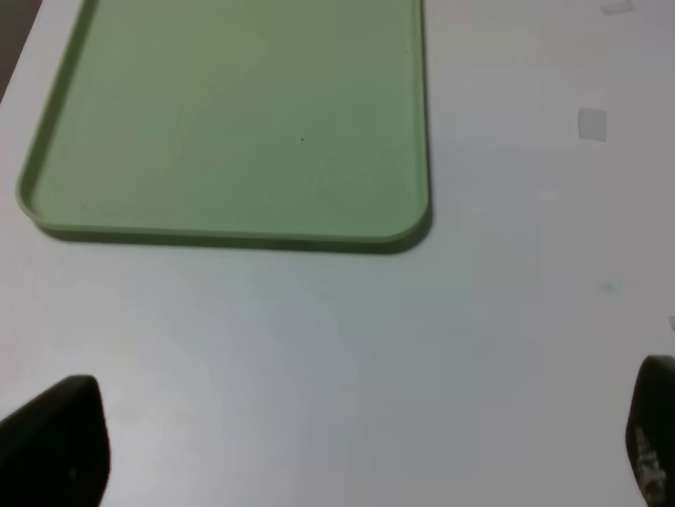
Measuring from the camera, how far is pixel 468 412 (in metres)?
0.36

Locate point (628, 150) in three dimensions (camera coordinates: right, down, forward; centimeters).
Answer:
(20.7, -7.1, 46.0)

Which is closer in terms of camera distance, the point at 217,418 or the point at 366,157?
the point at 217,418

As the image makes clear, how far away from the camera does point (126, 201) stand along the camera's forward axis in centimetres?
42.6

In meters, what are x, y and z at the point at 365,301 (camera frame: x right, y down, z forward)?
(0.018, 0.032, 0.394)

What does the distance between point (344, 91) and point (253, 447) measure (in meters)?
0.27

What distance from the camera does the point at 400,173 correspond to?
443mm

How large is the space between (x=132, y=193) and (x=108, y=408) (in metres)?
0.14

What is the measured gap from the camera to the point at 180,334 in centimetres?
38.1

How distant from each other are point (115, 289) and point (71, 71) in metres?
0.19

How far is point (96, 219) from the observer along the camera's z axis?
0.42 m

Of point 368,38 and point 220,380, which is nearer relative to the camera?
point 220,380

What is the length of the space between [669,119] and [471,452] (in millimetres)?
296

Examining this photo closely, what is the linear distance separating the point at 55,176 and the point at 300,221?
16.8cm

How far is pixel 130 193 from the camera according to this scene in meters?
0.43

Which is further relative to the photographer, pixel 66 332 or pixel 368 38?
pixel 368 38

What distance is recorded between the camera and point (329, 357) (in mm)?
375

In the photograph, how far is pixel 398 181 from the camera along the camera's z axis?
1.441 ft

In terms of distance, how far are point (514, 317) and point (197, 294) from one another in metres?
0.19

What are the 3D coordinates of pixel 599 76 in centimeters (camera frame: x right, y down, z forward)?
(20.2, -13.3, 49.8)

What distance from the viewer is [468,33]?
1.709 feet
